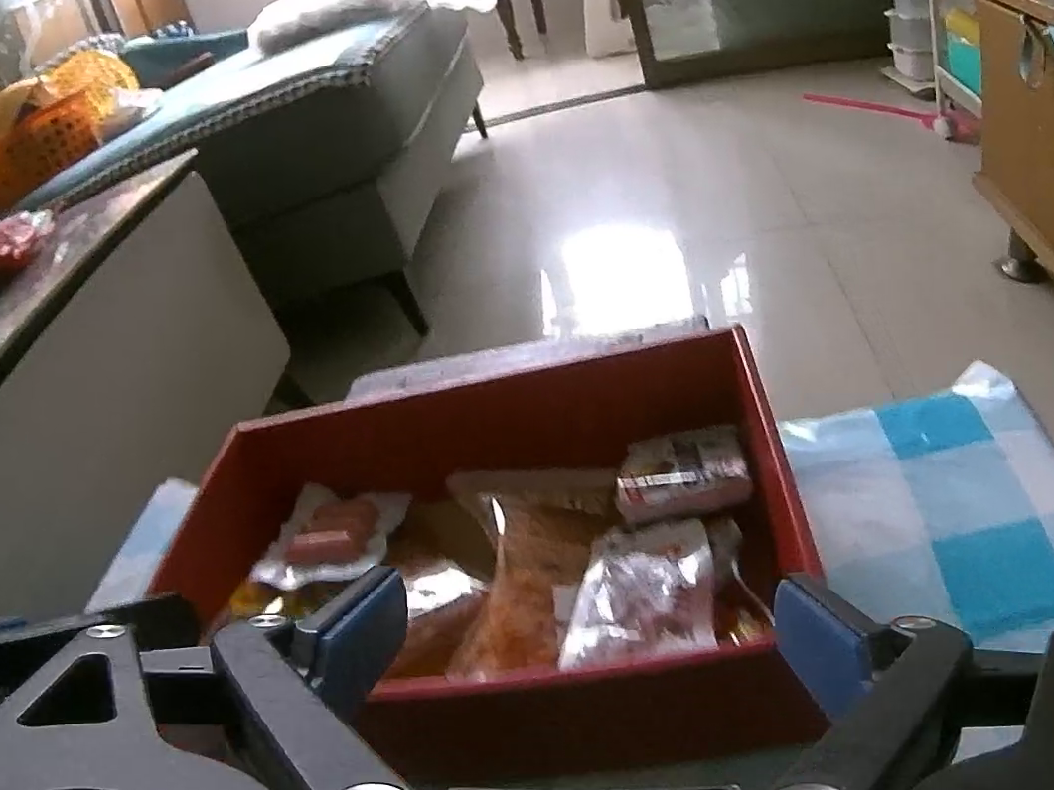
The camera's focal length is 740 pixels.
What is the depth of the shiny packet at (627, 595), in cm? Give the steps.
Actual span ≈ 5.8 cm
Edges: (574, 603), (719, 582)
Span in the image = √((719 - 574)² + (603 - 582)²) = 147 px
Distance = focal length × actual span / span in the image = 740 × 5.8 / 147 = 29.2 cm
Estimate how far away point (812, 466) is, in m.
0.351
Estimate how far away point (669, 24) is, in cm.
166.0
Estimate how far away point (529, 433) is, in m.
0.370
